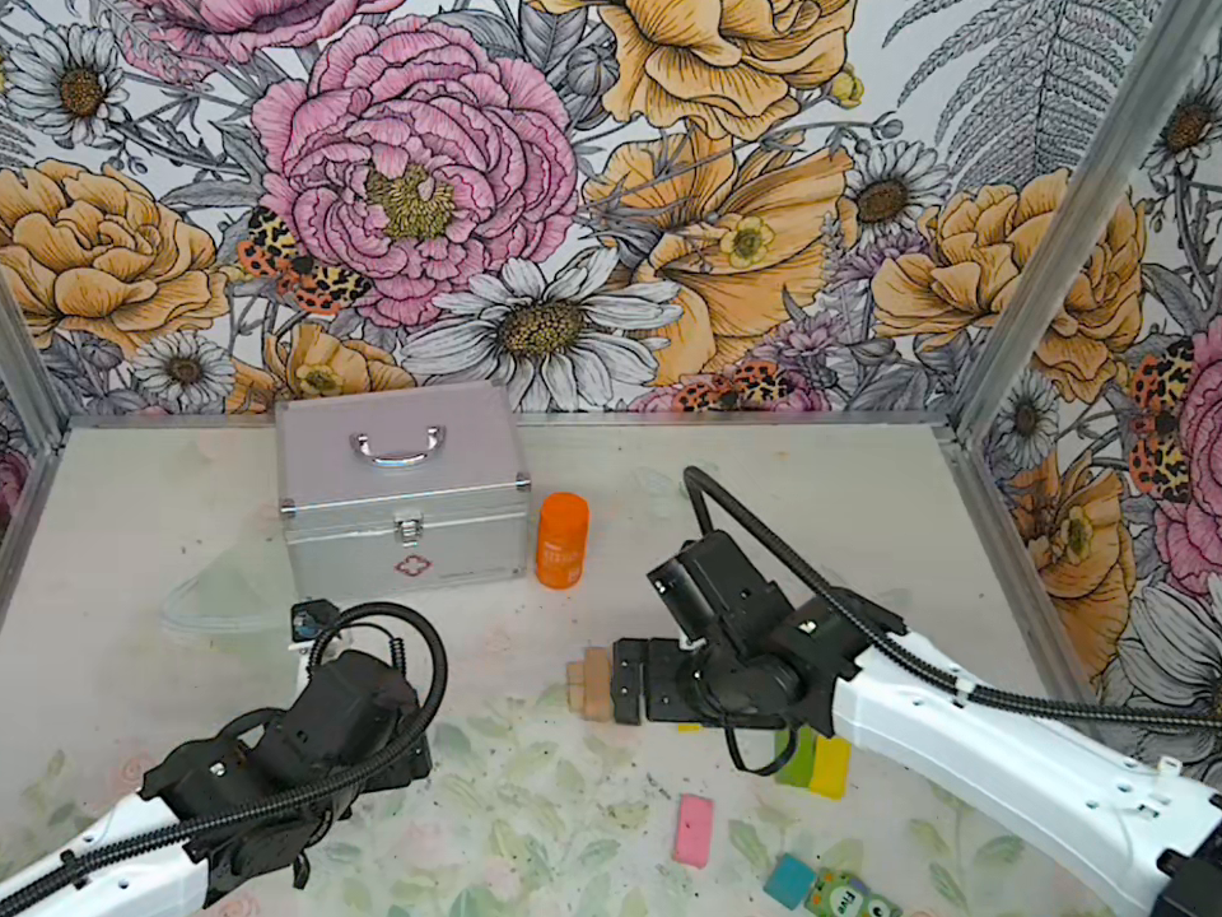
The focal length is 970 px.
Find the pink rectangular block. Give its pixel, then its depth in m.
(694, 822), 0.905 m
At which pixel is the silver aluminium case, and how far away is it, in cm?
(413, 487), 96.4 cm
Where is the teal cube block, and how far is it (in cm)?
(787, 880), 86.9 cm
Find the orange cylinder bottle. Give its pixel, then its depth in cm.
(561, 520), 102.4 cm
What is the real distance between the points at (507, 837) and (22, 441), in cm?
78.8
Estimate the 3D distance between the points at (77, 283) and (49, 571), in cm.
33.3
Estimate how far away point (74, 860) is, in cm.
49.2
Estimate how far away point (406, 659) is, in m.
0.668
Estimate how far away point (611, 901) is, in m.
0.858
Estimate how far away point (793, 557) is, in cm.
57.5
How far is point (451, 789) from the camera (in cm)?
92.5
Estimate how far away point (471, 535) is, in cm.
100.2
